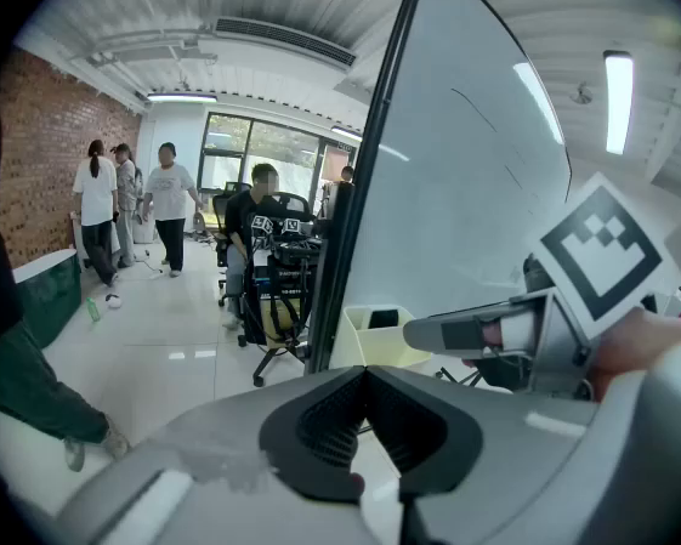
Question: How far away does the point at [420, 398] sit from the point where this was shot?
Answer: ~2.4 inches.

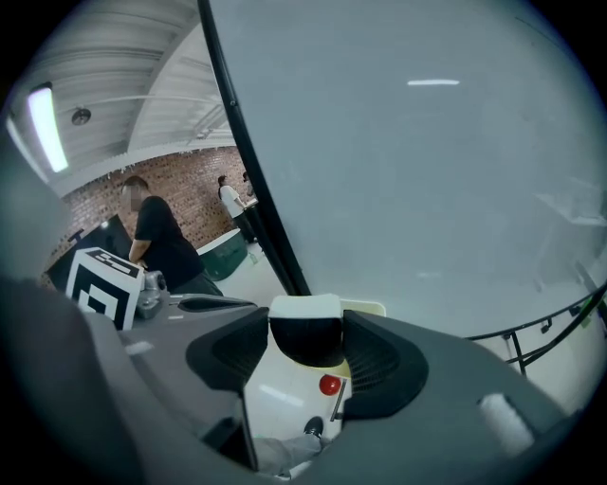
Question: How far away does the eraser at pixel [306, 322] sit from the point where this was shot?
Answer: ~3.2 inches.

